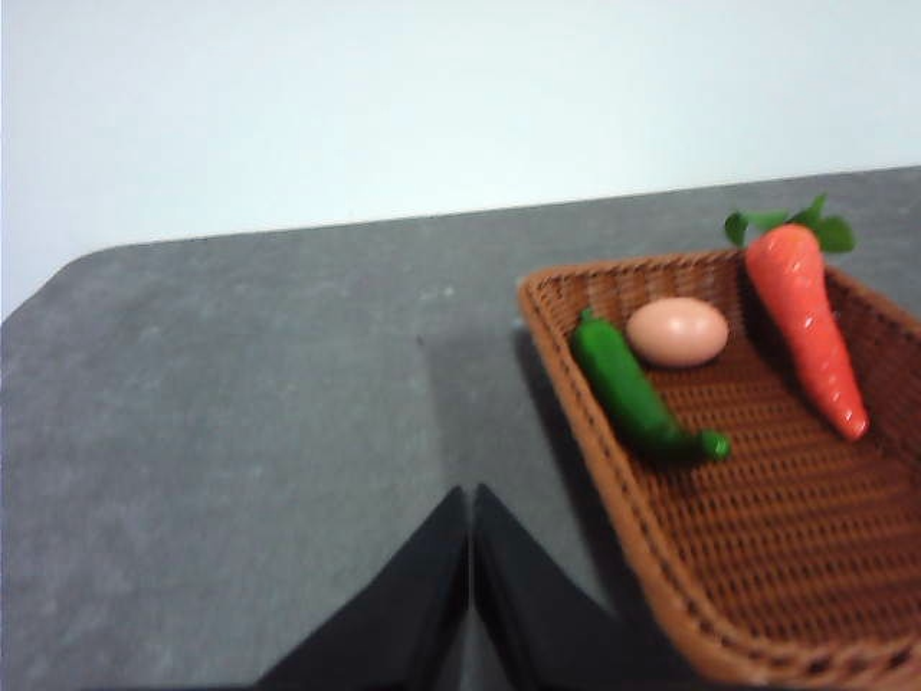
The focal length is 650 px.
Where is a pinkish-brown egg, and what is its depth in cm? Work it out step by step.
Pixel: (672, 331)
Edge pixels: (626, 332), (727, 332)
Span in the image = 727 - 626 = 101 px
Real span: about 5.8 cm
Depth = focal length * real span / span in the image = 650 * 5.8 / 101 = 37.3 cm
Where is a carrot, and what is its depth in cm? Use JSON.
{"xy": [785, 265], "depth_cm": 38.1}
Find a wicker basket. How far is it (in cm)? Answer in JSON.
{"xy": [774, 557], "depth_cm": 27.7}
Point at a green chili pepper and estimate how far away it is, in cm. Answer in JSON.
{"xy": [643, 421], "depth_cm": 32.5}
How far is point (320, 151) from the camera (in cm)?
68.0
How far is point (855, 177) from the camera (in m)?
0.750
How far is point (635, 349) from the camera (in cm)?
39.9
